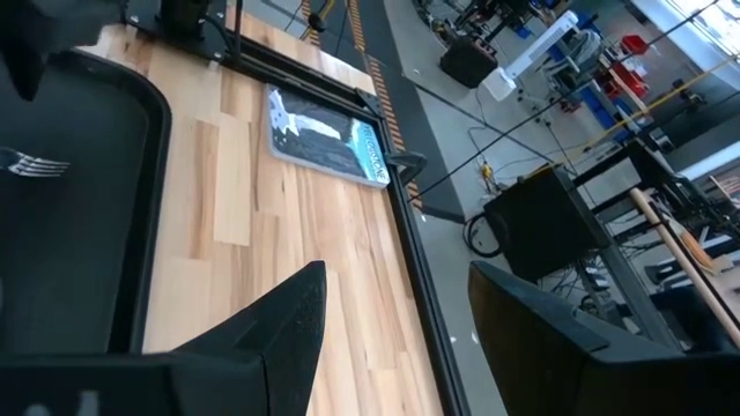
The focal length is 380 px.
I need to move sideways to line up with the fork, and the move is 32.0 cm left.
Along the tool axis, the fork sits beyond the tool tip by 23.5 cm.
